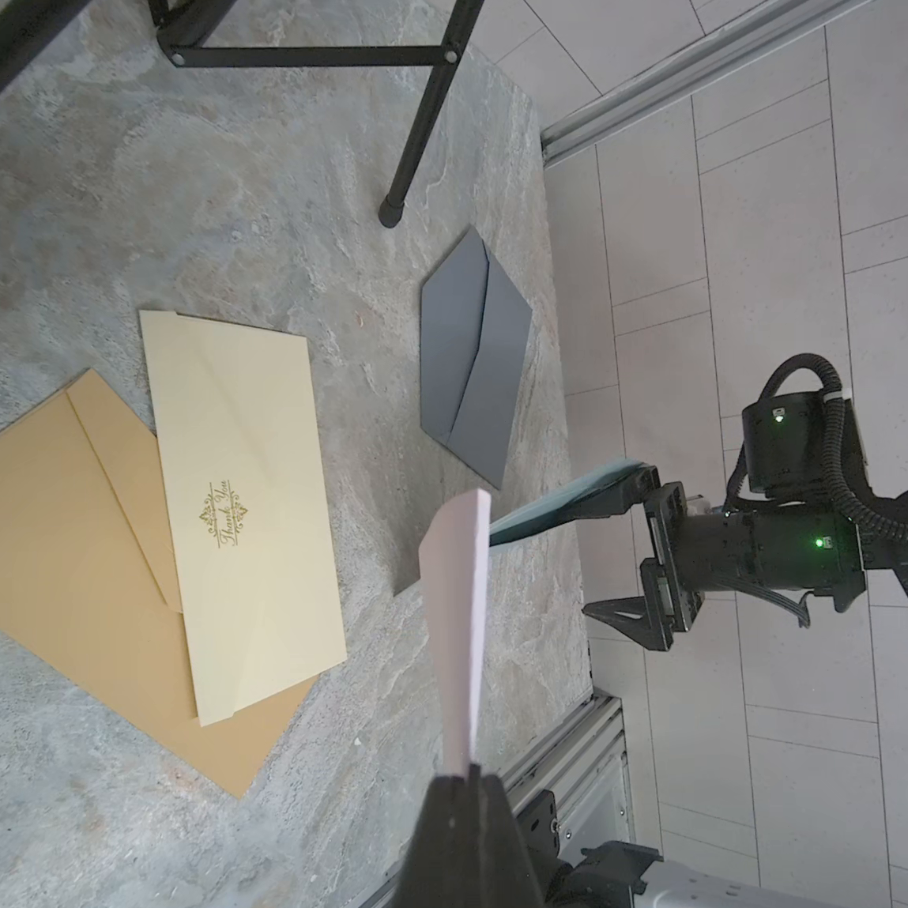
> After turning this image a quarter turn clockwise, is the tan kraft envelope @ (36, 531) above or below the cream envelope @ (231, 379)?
Above.
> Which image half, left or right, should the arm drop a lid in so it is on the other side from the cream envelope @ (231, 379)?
Right.
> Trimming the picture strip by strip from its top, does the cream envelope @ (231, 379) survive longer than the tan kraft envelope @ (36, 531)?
No.
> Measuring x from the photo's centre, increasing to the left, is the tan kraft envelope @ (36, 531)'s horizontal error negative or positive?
Positive.
